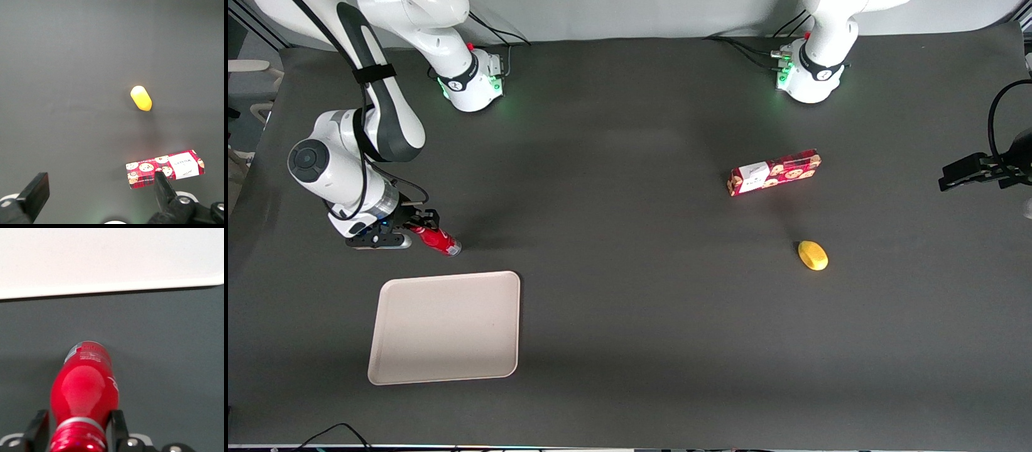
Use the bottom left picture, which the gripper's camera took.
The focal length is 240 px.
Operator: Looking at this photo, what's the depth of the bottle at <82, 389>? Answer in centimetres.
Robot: 15.0cm
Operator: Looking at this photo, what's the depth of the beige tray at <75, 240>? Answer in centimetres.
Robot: 25.1cm
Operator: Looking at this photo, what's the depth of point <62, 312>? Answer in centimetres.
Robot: 26.1cm
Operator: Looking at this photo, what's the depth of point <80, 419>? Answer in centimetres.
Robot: 12.5cm
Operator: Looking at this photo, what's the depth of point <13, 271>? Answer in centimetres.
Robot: 24.9cm
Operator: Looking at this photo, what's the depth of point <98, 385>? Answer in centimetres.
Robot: 15.8cm
